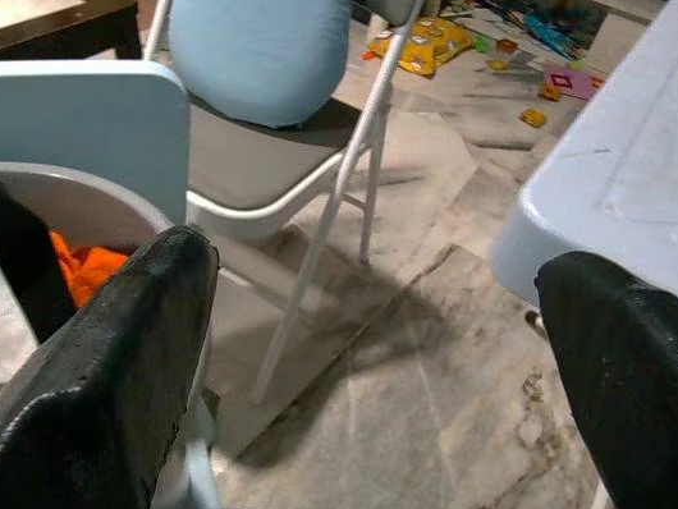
Where along the depth axis is the spot at (x=462, y=463), counting from the camera? (Unit: cm) Return JSON.
=> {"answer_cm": 89.0}
How far away does the spot at (x=484, y=174) sit from the point where this was shot? (Unit: cm) Return JSON.
=> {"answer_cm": 141.9}
Who is nearer to the camera, the spot at (x=653, y=313) or the spot at (x=283, y=19)? Return JSON.
=> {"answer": "spot at (x=653, y=313)"}
Measure the straight-line distance from the spot at (x=617, y=186) to the spot at (x=283, y=19). (Unit: cm) Return JSON.
=> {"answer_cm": 60.7}
